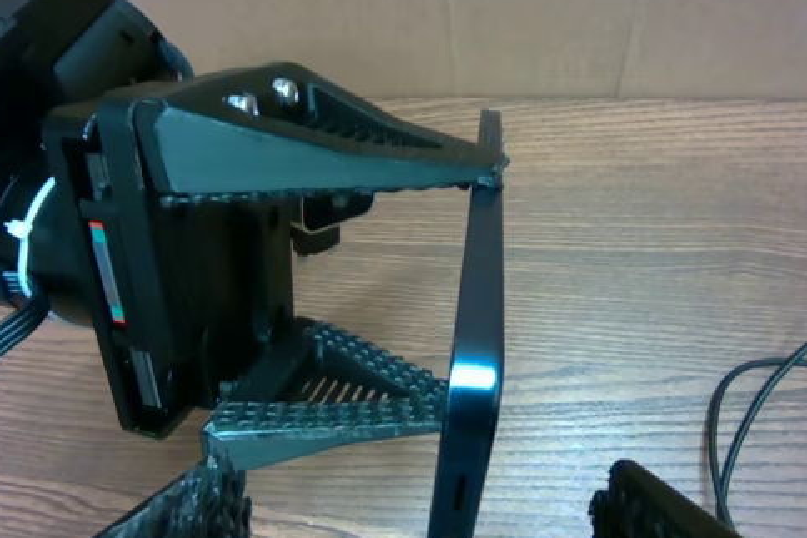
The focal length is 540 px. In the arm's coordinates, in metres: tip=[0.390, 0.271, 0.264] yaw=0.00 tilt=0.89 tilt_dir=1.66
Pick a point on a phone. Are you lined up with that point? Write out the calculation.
Phone: pixel (466, 373)
Spot straight below the gripper: (428, 486)
Error right in the image ≈ 0.008 m
Error up in the image ≈ 0.012 m
Image right, in the arm's axes = (cos(yaw), sin(yaw)) = (cos(0.00), sin(0.00)) = (1.000, 0.000)
Image up, in the arm's axes = (-sin(yaw), cos(yaw)) = (0.000, 1.000)
Move = error right × image right + error up × image up = 0.008 × (1.000, 0.000) + 0.012 × (0.000, 1.000) = (0.008, 0.012) m
Goal = tip + move = (0.390, 0.271) + (0.008, 0.012) = (0.398, 0.283) m
Distance to move = √(0.008² + 0.012²) = 0.014 m
Lined up (within 0.02 m)? 0.014 < 0.02, so yes
